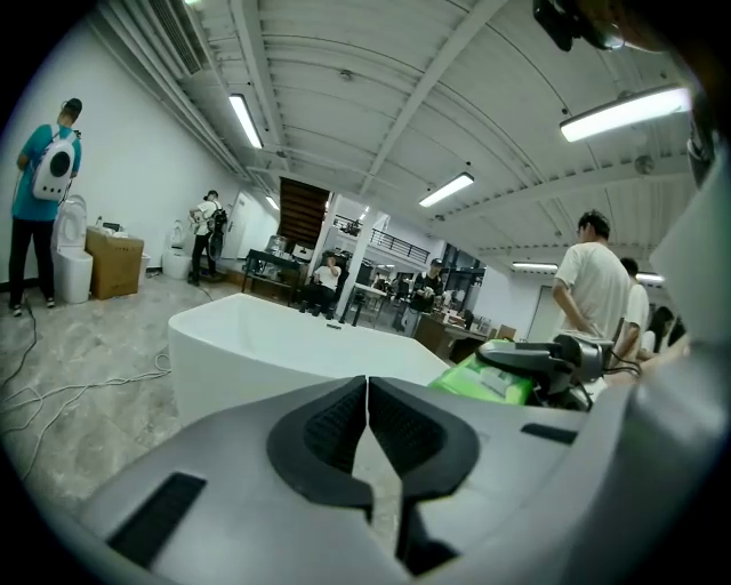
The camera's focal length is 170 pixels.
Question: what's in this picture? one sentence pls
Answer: A fisheye wrist-camera view of a gripper with black fingers in front of a white bathtub, in a large white room with several people around.

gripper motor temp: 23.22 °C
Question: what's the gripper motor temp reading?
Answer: 23.22 °C

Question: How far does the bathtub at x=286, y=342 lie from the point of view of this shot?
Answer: about 1.12 m

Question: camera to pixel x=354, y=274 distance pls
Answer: about 3.83 m

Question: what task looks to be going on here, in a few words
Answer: Possibly handling a green item by the tub

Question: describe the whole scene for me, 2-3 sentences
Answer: The gripper's black jaws are in the foreground, with a white tub behind them and a bright green item next to another gripper-like device on the right. On the left, two people wearing backpacks stand near white toilets and a cardboard box on a grey floor with loose cables. More people, tables and a railing are visible further back under a white ceiling with strip lights.

